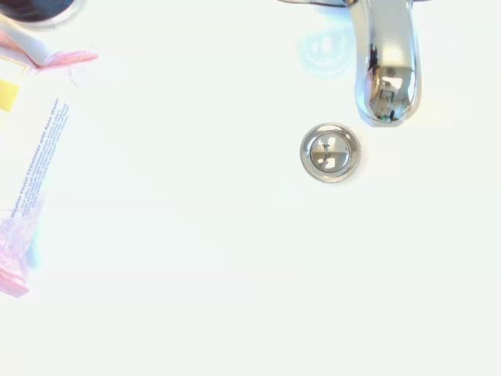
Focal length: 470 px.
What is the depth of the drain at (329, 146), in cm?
50.2
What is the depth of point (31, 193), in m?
0.509
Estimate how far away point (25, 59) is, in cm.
51.9
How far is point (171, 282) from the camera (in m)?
0.495
